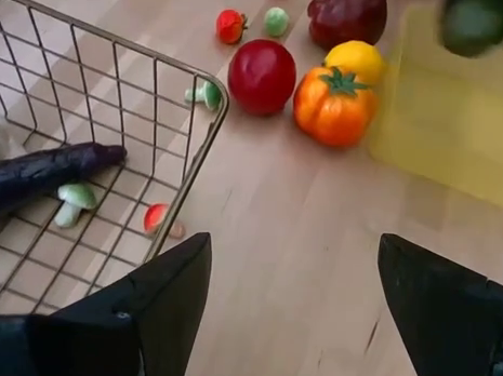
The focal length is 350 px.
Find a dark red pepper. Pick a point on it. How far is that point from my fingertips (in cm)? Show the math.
Where the fingertips would meet: pixel (295, 252), depth ~ 11.0 cm
Dark red pepper: pixel (347, 15), depth ~ 37.9 cm
Ahead = object depth - fingertip depth = 37.9 - 11.0 = 26.9 cm
Right of the fingertips ~ 8.2 cm
Down from the fingertips ~ -21.1 cm
Total distance = sqrt(ahead**2 + right**2 + down**2) = sqrt(26.9**2 + 8.2**2 + (-21.1)**2) = 35.2 cm
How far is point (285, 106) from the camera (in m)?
0.378
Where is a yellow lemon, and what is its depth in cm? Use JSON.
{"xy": [356, 59], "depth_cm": 36.7}
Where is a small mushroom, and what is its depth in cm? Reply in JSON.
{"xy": [76, 199], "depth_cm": 27.8}
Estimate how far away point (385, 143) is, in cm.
34.6
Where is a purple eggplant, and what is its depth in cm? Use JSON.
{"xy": [11, 188], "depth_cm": 25.7}
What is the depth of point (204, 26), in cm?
40.4
